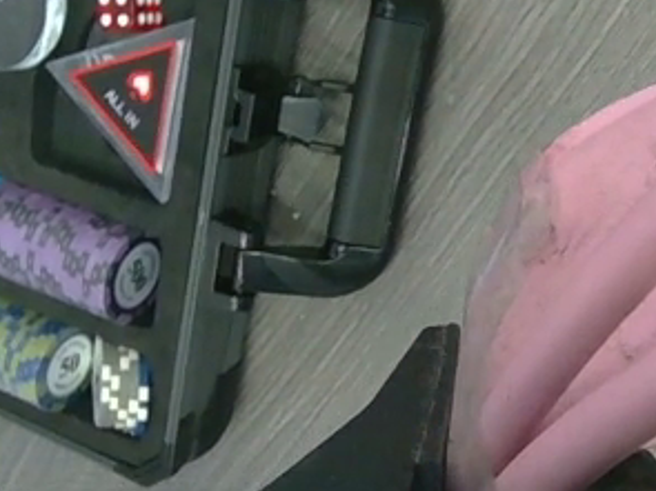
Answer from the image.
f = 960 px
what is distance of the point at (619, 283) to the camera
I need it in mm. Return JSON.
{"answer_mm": 86}

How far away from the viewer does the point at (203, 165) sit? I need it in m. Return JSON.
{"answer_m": 0.367}

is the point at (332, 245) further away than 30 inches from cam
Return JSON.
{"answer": false}

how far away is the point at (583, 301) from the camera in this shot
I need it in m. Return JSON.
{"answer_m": 0.087}

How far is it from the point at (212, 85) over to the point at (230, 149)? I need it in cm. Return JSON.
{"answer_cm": 2.4}

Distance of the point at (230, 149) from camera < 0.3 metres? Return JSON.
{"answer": false}

